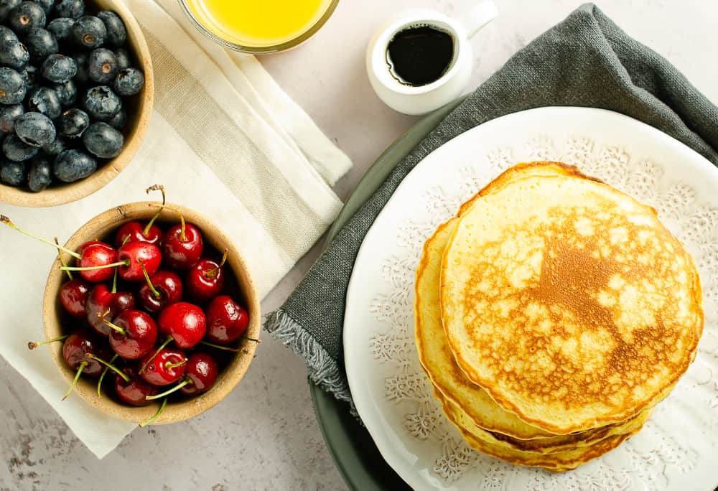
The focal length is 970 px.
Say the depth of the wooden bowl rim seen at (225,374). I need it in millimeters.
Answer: About 504 mm.
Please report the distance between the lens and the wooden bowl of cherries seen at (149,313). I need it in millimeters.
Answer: About 497 mm.
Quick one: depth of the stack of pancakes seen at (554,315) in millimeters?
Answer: About 465 mm.
